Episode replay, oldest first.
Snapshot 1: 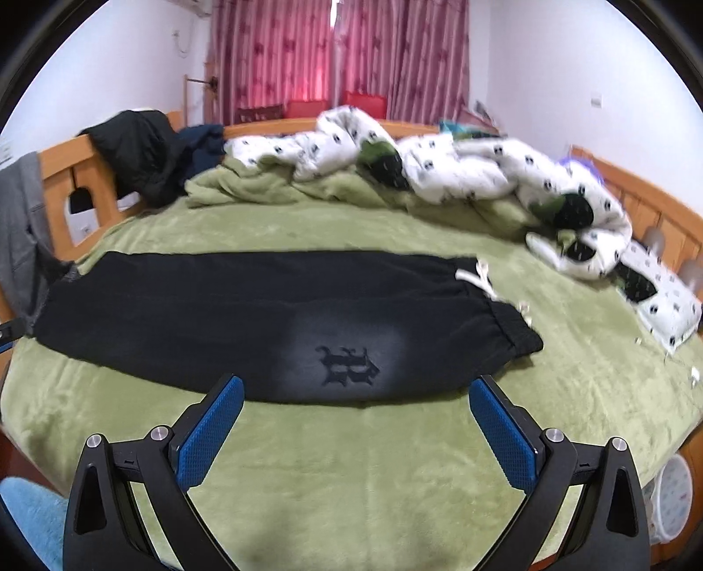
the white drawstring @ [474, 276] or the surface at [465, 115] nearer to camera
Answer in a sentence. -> Weighing the white drawstring @ [474, 276] against the surface at [465, 115] for camera distance, the nearer is the white drawstring @ [474, 276].
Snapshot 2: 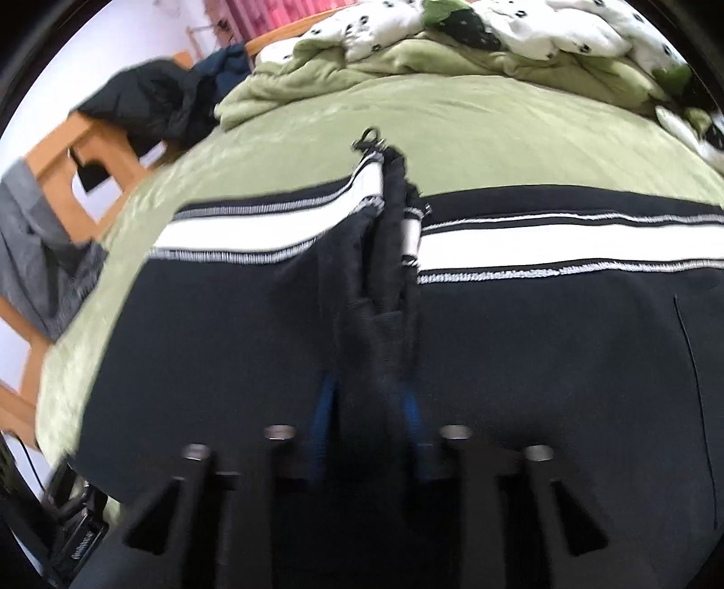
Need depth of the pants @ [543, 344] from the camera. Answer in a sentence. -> Measured from the camera, the pants @ [543, 344] are 10.9 cm away.
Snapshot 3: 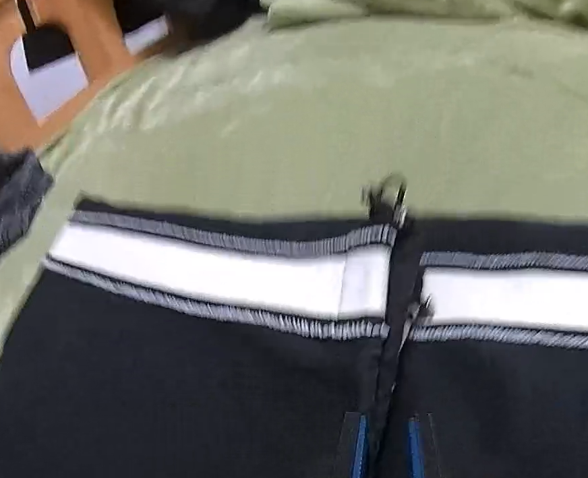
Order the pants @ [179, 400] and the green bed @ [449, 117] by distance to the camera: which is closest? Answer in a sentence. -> Between the pants @ [179, 400] and the green bed @ [449, 117], the lens is nearest to the pants.
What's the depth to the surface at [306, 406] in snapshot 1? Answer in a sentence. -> The surface at [306, 406] in snapshot 1 sits 27.8 cm from the camera.
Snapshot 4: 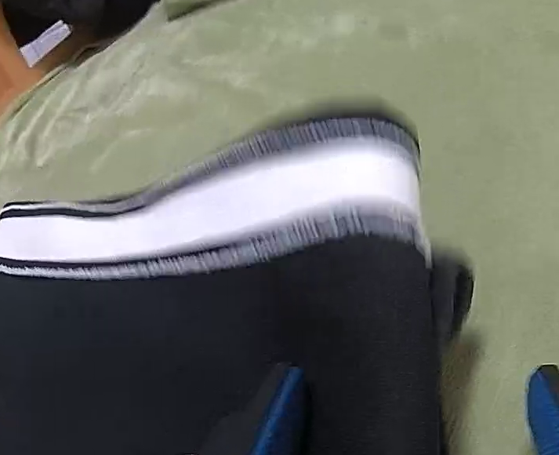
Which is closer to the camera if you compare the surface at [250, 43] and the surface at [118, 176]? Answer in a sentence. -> Comparing the surface at [250, 43] with the surface at [118, 176], the nearer to the camera is the surface at [118, 176].
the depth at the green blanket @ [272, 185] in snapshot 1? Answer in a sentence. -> The depth of the green blanket @ [272, 185] in snapshot 1 is 75.9 cm.
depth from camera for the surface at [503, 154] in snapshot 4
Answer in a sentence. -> The surface at [503, 154] in snapshot 4 has a depth from the camera of 24.6 cm.
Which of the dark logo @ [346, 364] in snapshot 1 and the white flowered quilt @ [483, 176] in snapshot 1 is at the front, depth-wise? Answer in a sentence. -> In the depth comparison of the dark logo @ [346, 364] in snapshot 1 and the white flowered quilt @ [483, 176] in snapshot 1, the closer one is the dark logo.
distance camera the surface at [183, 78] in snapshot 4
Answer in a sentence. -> The surface at [183, 78] in snapshot 4 lies at roughly 51.6 cm from the camera.
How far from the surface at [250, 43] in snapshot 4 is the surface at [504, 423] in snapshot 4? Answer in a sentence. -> Going straight from the surface at [504, 423] in snapshot 4 to the surface at [250, 43] in snapshot 4 covers 46.6 cm.
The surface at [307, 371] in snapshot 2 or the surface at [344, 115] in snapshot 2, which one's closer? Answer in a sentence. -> Between the surface at [344, 115] in snapshot 2 and the surface at [307, 371] in snapshot 2, the one that comes first in depth is the surface at [307, 371] in snapshot 2.
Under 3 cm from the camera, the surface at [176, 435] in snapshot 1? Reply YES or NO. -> NO.
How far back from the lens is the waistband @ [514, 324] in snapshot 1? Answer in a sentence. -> The z-distance from the camera to the waistband @ [514, 324] in snapshot 1 is 33.5 cm.
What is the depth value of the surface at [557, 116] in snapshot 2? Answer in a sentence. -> The depth of the surface at [557, 116] in snapshot 2 is 24.5 cm.
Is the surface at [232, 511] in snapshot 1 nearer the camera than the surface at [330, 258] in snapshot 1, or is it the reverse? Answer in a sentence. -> Between the surface at [232, 511] in snapshot 1 and the surface at [330, 258] in snapshot 1, the lens is nearest to the surface at [232, 511] in snapshot 1.
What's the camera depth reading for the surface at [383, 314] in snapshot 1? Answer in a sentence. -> Relative to the camera, the surface at [383, 314] in snapshot 1 sits at a depth of 36.2 cm.
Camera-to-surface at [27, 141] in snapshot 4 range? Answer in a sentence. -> Looking through the camera, the surface at [27, 141] in snapshot 4 is about 63.6 cm away.
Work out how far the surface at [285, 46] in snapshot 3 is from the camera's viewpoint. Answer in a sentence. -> The camera's distance to the surface at [285, 46] in snapshot 3 comes out to 61.6 cm.
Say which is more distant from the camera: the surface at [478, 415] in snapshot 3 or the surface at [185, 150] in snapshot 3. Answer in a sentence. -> Out of the surface at [478, 415] in snapshot 3 and the surface at [185, 150] in snapshot 3, the one further from the camera is the surface at [185, 150] in snapshot 3.
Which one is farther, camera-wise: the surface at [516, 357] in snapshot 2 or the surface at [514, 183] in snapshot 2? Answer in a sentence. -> When the surface at [516, 357] in snapshot 2 and the surface at [514, 183] in snapshot 2 are compared by camera distance, the farther is the surface at [514, 183] in snapshot 2.
